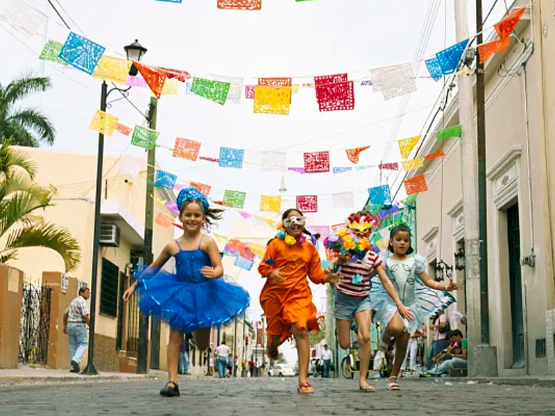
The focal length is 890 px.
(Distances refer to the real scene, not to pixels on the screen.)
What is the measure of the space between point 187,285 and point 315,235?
1670 millimetres

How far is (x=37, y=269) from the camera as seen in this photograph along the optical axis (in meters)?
24.0

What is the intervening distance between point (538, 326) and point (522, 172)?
2.90 m

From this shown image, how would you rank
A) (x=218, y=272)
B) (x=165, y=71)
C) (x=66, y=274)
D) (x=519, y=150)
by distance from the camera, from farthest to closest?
(x=66, y=274), (x=519, y=150), (x=165, y=71), (x=218, y=272)

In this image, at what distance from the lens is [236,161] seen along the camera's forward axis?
54.7 ft

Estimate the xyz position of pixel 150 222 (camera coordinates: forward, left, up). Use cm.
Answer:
(2148, 307, -36)

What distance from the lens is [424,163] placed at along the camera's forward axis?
89.7 ft

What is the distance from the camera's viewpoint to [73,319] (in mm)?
16940

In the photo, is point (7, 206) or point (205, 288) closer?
point (205, 288)

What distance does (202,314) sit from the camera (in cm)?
728

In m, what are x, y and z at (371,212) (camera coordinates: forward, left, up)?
(25.08, -2.65, -0.13)

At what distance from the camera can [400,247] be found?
374 inches

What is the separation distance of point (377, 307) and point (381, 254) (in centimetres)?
78

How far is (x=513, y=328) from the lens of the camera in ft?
59.4

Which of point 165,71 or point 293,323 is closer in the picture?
point 293,323

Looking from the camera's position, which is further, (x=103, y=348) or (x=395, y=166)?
(x=103, y=348)

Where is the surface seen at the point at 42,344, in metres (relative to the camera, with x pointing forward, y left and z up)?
(19.12, 5.04, -2.93)

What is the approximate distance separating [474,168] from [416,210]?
46.6ft

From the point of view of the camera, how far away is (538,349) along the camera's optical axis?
15221mm

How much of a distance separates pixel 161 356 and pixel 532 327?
862 inches

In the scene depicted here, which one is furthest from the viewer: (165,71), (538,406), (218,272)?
(165,71)

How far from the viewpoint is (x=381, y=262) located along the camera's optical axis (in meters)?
8.67

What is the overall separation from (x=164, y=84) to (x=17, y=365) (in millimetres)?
5956
